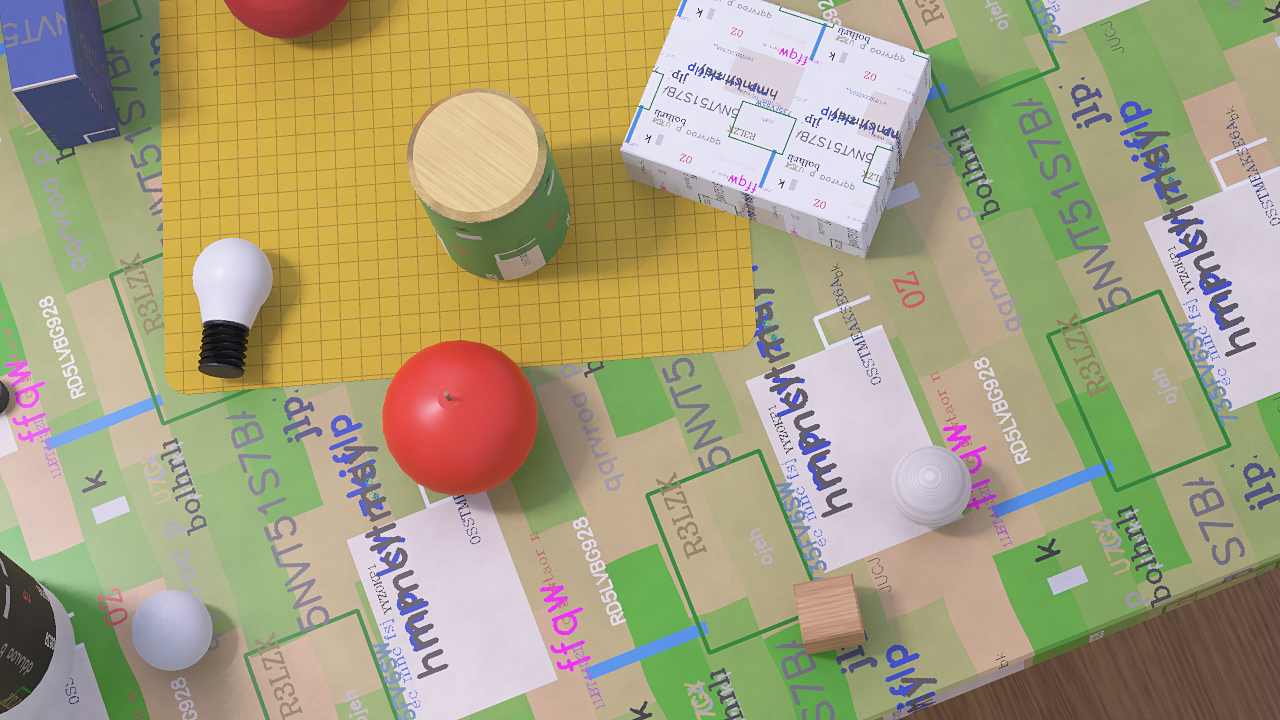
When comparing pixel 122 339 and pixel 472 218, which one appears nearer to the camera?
pixel 472 218

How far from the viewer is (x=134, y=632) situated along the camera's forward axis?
5.991ft

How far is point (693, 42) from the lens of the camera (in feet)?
6.138

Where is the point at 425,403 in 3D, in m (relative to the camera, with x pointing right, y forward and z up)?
(-0.112, 1.802, -0.023)

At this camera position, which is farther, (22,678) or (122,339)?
(122,339)

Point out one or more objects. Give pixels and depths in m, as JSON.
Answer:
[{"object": "box", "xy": [778, 119], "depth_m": 1.854}, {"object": "block", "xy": [829, 614], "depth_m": 1.793}]

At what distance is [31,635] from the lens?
1780mm

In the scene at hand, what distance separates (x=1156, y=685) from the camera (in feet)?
8.046

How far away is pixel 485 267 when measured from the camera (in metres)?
1.870

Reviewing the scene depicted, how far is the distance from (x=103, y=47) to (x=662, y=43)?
1.039 ft

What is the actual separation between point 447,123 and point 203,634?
0.981 feet

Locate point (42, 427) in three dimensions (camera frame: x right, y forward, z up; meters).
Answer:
(-0.328, 1.899, -0.037)

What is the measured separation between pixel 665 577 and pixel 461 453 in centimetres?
13.2

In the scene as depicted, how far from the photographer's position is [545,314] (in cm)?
188.7

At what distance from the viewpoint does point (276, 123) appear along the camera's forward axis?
1.934m

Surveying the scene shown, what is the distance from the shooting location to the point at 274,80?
1.942 meters

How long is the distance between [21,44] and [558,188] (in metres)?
0.300
